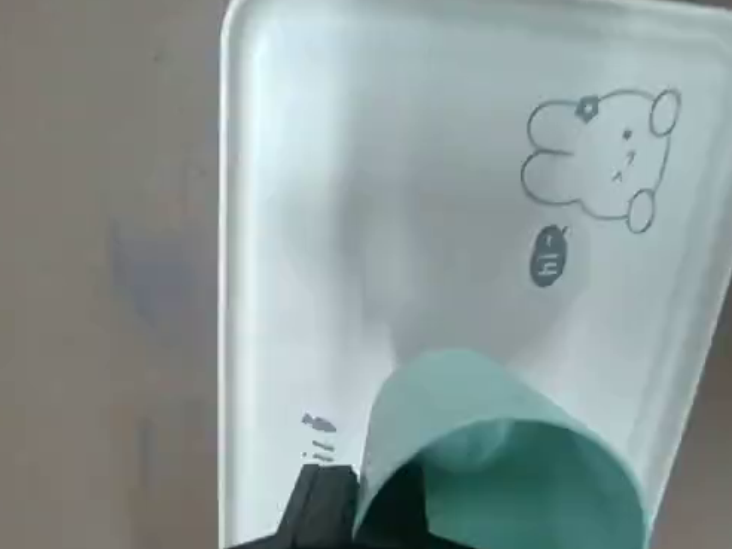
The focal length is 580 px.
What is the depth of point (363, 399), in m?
0.272
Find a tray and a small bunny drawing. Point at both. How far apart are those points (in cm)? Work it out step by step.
Tray: pixel (485, 206), depth ≈ 24.5 cm
Small bunny drawing: pixel (604, 153), depth ≈ 24.2 cm
Gap across the image ≈ 5.4 cm
Depth gap = 24.5 - 24.2 = 0.3 cm
Total distance = sqrt(gap across the image^2 + depth gap^2) = sqrt(5.4^2 + 0.3^2) = 5.4 cm
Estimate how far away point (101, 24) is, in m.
0.214
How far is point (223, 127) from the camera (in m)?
0.221
